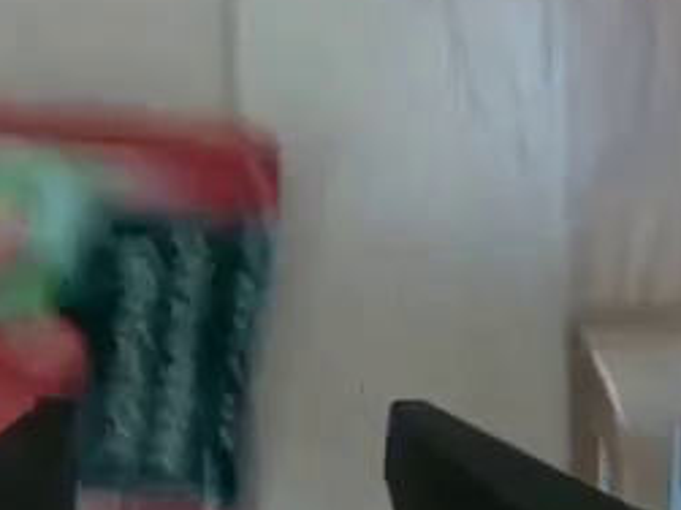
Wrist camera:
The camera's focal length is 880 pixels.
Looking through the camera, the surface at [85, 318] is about 12.0 centimeters away.
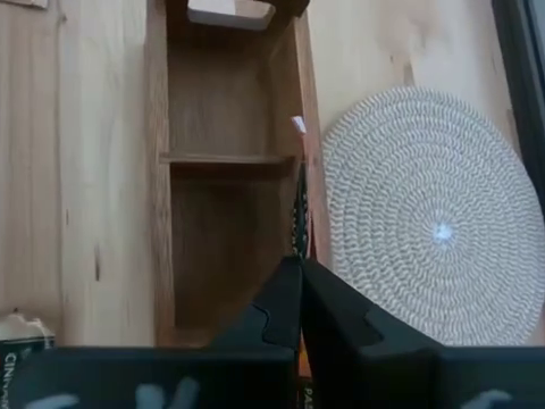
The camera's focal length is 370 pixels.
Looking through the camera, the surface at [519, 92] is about 29.8 centimeters away.
